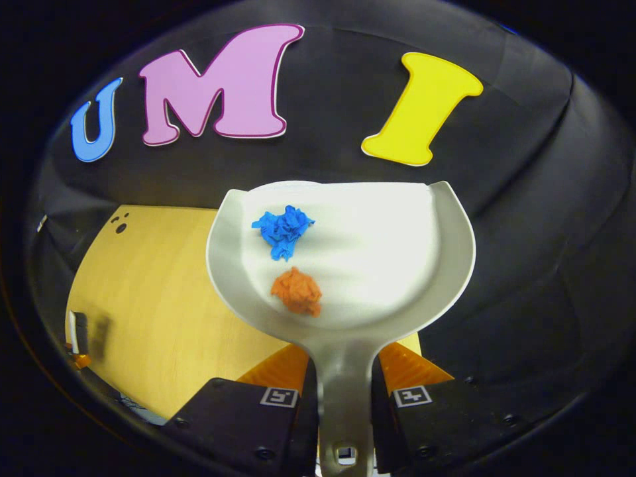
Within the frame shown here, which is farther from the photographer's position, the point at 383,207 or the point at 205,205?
the point at 205,205

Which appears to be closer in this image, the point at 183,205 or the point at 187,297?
the point at 187,297

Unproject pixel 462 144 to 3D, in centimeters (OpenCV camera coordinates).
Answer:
(21.7, -17.1, 24.0)

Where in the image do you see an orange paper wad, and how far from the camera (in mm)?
(296,291), 157 mm

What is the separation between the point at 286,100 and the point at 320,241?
225 millimetres

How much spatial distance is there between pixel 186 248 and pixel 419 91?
0.502 metres

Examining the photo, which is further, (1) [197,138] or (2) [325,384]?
(1) [197,138]

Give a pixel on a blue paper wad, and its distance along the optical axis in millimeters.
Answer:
(283,230), 179 millimeters

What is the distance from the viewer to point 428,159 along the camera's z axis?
0.282 metres

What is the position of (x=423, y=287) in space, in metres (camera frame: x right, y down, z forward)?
(0.077, 0.042, 0.139)

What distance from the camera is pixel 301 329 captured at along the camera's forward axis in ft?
0.437

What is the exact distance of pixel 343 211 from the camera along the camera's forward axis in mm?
183

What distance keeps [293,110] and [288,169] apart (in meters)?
0.120

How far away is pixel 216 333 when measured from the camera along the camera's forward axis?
293 millimetres

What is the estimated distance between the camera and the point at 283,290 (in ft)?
0.520

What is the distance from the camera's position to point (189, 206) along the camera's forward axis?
0.448 m

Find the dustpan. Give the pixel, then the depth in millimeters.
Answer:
[341, 258], 168 millimeters

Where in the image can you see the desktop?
(136, 299)

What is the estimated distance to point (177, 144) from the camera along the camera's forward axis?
10.91 inches

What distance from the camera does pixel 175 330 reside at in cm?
27.9

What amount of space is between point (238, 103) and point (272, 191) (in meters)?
0.180
